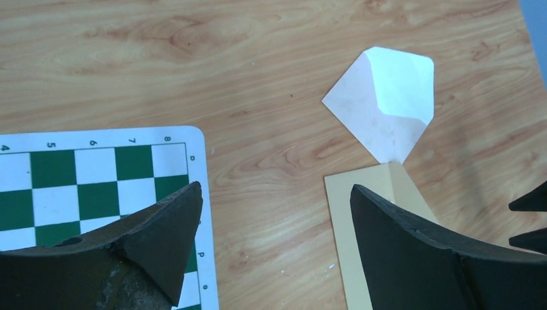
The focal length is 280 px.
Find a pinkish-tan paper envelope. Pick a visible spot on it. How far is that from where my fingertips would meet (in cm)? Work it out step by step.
Where the fingertips would meet: at (275, 190), depth: about 14.9 cm
Pinkish-tan paper envelope: at (378, 99), depth: about 42.3 cm
Ahead = object depth - fingertip depth = 42.3 - 14.9 = 27.4 cm
Right of the fingertips: about 15.4 cm
Down from the fingertips: about -10.5 cm
Distance = sqrt(ahead^2 + right^2 + down^2) = sqrt(27.4^2 + 15.4^2 + (-10.5)^2) = 33.1 cm
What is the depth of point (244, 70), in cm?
35.8
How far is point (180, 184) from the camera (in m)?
0.32
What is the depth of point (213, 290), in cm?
32.3
